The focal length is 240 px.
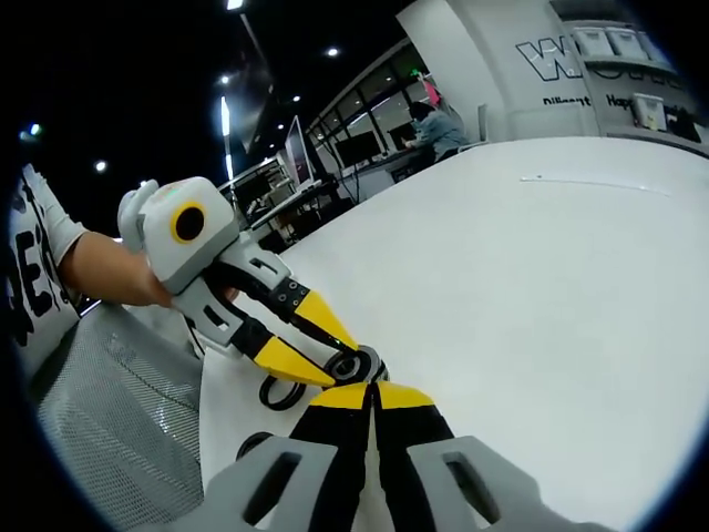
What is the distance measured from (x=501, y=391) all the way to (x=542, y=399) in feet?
0.079

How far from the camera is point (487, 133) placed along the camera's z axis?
160.9cm

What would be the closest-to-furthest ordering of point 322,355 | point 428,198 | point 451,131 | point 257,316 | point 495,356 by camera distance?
point 495,356 < point 322,355 < point 257,316 < point 428,198 < point 451,131

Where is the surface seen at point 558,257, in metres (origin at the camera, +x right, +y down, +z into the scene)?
(0.163, -0.012, 0.147)

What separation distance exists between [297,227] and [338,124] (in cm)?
242.1

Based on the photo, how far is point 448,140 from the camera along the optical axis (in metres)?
1.701

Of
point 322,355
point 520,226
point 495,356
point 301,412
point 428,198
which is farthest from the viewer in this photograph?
point 428,198

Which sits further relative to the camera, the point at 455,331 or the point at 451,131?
the point at 451,131

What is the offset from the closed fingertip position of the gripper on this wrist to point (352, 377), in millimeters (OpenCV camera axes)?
(-11, 0, 1)

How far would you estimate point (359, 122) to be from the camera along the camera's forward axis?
3.730 m

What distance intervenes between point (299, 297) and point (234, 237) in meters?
0.076

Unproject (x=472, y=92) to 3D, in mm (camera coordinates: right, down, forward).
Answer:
(973, -1629, 1499)

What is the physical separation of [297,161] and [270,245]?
9.656 ft

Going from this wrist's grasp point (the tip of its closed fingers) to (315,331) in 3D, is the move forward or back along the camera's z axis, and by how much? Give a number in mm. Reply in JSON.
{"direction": "forward", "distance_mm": 22}

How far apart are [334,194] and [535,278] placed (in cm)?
83.2

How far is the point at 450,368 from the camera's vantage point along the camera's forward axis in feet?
0.407

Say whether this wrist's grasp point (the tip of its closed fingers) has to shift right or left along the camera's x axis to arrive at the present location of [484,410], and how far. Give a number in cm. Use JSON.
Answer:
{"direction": "right", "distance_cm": 5.6}

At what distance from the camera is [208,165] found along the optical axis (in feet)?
11.083

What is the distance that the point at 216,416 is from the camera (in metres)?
0.159

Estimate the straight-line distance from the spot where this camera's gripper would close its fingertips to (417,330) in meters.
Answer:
0.055

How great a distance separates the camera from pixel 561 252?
0.151 meters

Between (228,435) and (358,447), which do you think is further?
(228,435)

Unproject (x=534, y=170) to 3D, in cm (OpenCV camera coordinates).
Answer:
(33.3, -20.0, 34.1)

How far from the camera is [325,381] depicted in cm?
12.4

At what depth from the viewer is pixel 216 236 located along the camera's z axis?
14.3 centimetres

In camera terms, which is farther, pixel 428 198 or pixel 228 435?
pixel 428 198

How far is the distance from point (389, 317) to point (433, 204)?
0.277 meters
